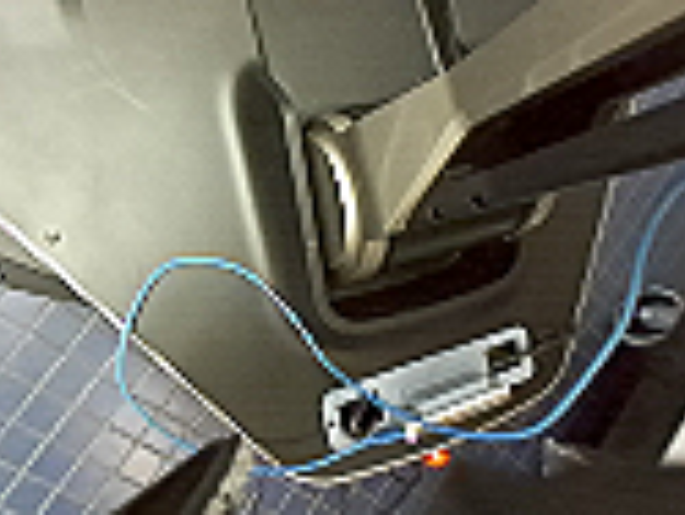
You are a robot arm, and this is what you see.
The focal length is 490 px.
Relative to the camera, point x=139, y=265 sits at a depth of 344 mm.
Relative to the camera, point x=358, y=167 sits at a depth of 318 mm.
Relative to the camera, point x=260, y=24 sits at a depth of 420 mm.
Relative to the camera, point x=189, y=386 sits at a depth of 356 mm.
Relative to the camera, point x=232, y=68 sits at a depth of 374 mm.
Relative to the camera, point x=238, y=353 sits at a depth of 374 mm.
